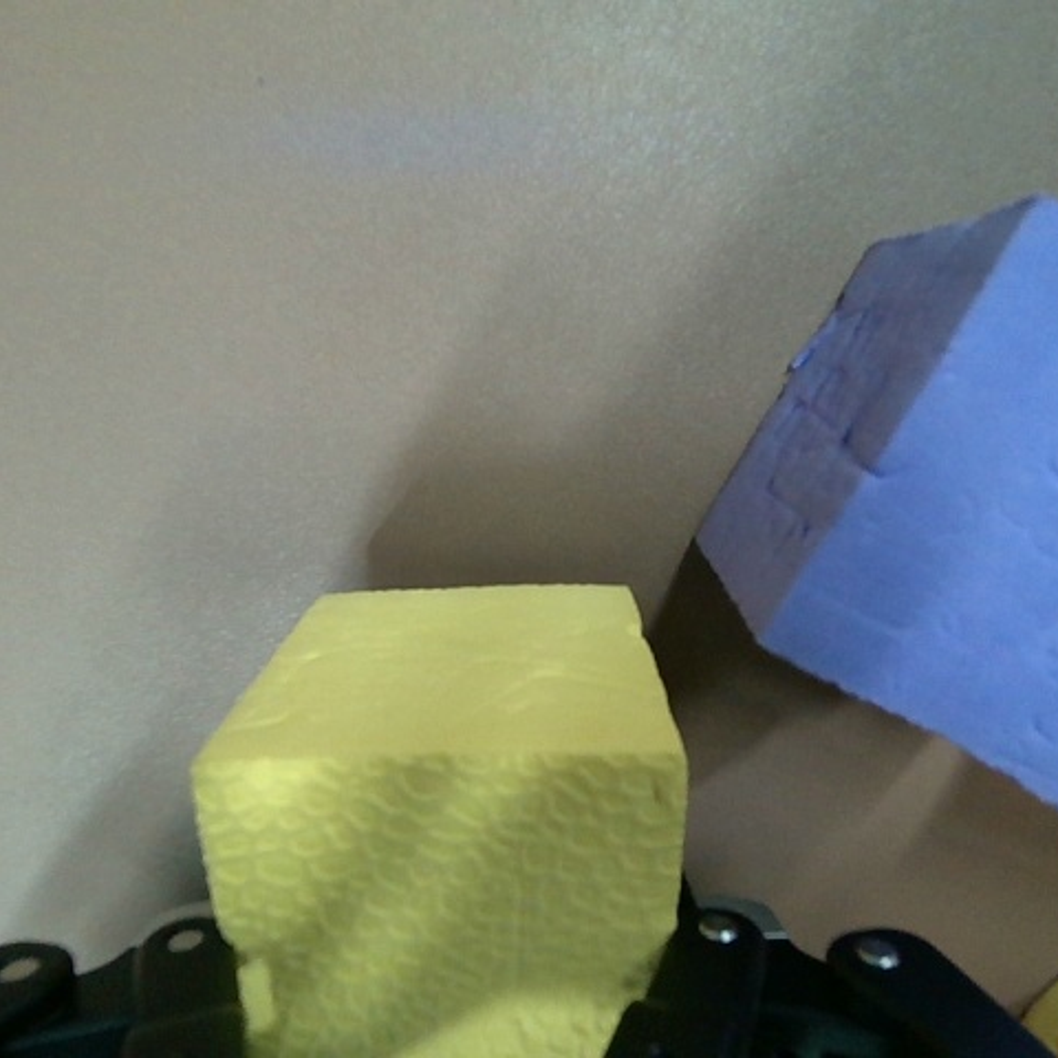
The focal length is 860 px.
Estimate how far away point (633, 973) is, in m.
0.109
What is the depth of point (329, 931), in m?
0.108
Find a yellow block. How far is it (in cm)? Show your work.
Pixel: (441, 787)
Edges: (199, 822), (682, 822)
Size in the image = 682 - 199 = 483 px
Actual size ~ 5.9 cm
Distance from the camera = focal length * actual size / size in the image = 860 * 5.9 / 483 = 10.5 cm
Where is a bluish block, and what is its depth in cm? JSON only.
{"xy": [970, 523], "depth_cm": 10.3}
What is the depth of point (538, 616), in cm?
14.6
